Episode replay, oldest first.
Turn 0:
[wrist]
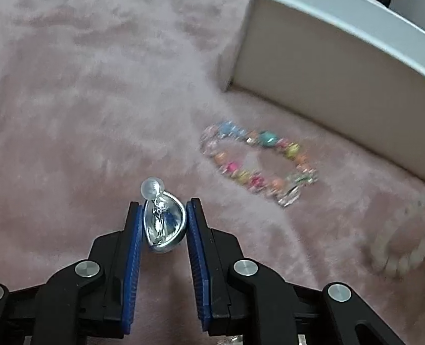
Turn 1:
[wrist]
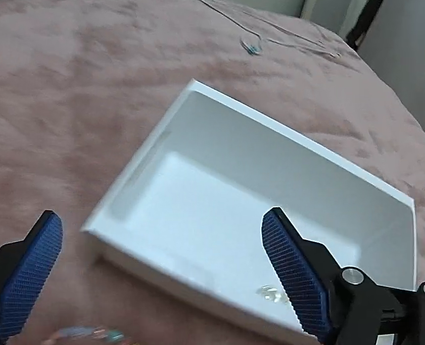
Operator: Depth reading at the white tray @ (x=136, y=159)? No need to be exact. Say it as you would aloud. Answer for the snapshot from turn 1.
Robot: Twenty-three centimetres.
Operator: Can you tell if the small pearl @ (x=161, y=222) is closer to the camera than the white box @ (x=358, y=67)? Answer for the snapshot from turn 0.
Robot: Yes.
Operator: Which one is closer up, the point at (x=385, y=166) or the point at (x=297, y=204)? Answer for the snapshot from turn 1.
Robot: The point at (x=297, y=204).
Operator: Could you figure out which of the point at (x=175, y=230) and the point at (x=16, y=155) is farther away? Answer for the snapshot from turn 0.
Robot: The point at (x=16, y=155).
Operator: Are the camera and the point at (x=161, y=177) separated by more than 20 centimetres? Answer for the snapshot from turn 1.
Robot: Yes.
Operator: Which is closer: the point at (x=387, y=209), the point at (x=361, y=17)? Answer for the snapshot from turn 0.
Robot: The point at (x=387, y=209).
